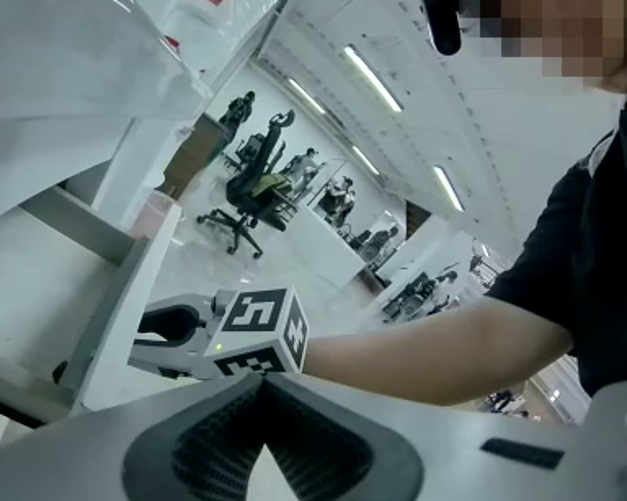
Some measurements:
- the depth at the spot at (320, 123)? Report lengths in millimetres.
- 5546 millimetres
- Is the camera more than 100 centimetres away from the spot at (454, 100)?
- yep
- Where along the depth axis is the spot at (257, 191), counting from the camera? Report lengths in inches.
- 78 inches
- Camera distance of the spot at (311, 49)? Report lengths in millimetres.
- 3827 millimetres
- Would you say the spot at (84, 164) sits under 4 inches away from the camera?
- nope
